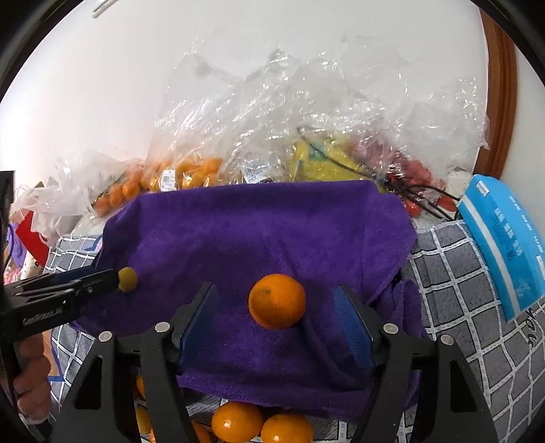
Depth of the plastic bags @ 307,112 from the viewer?
I'd estimate 22.9 centimetres.
What's the depth of the spot at pixel 354,259 in this frame?
Approximately 18.2 centimetres.
If I'm looking through this camera, how far away is the spot at pixel 151,271?
Roughly 20.6 centimetres.
